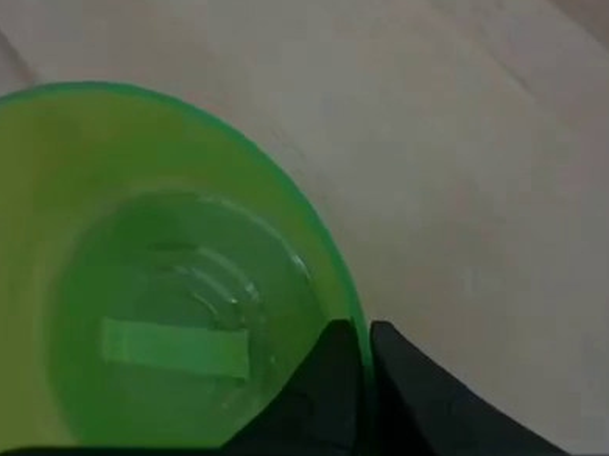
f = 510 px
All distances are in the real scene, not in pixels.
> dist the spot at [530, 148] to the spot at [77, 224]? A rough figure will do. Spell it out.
Twelve centimetres
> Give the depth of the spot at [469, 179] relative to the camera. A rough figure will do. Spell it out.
Thirteen centimetres
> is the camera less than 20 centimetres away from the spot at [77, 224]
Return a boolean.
True
